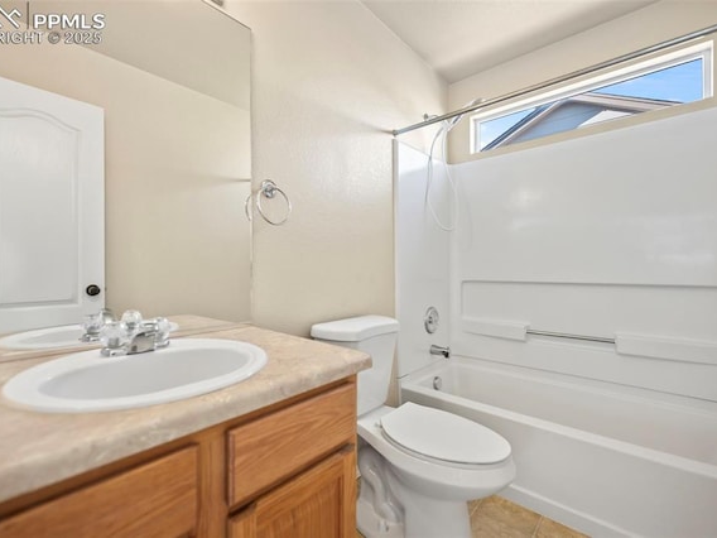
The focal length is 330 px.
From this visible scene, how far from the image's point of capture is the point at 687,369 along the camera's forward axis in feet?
5.68

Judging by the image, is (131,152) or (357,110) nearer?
(131,152)

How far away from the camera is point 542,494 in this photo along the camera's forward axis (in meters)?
1.52

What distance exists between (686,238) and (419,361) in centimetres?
153

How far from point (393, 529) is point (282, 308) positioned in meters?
1.01

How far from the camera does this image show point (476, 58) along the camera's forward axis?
7.43ft

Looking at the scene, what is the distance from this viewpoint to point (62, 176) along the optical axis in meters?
0.82

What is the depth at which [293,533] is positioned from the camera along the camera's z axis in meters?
0.68

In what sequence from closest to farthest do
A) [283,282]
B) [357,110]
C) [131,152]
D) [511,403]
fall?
1. [131,152]
2. [283,282]
3. [357,110]
4. [511,403]

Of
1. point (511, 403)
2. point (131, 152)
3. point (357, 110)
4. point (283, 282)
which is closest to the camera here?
point (131, 152)

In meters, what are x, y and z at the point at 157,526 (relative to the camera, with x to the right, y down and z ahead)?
(-0.30, 0.38, 0.49)

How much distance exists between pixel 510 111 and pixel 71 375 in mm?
2784

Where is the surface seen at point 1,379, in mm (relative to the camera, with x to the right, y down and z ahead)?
(-685, 212, 626)

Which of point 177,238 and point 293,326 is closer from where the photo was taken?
point 177,238

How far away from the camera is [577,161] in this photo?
2.03 meters

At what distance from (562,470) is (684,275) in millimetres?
1176

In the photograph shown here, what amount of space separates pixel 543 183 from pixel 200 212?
2.02 m

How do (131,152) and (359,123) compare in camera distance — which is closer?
(131,152)

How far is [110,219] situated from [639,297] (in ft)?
7.96

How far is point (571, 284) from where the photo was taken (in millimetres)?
2055

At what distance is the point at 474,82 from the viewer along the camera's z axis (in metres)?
2.47

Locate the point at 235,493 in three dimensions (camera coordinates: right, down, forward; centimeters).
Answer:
(-21, 39, 57)

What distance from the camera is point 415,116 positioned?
2215 millimetres
